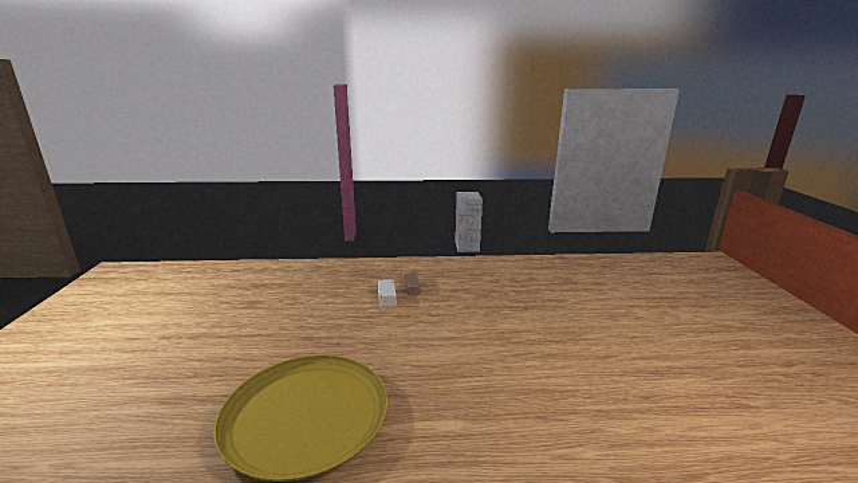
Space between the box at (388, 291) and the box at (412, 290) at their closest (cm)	2.6
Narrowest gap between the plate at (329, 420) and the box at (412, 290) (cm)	23.6
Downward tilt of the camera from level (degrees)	23
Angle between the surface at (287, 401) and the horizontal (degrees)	0
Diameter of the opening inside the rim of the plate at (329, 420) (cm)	21.2
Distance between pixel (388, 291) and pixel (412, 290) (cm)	5.4
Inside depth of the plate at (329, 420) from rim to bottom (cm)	1.4
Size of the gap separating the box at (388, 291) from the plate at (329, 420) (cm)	18.0
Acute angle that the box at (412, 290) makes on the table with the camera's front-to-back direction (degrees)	8
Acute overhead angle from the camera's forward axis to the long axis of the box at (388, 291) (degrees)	9
